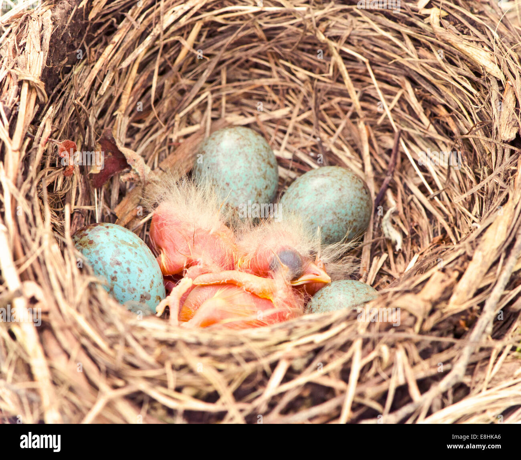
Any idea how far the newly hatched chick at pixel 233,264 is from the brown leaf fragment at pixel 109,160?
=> Estimated: 47mm.
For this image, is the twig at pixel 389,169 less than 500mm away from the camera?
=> Yep.
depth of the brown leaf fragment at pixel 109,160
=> It's roughly 191mm from the lens.
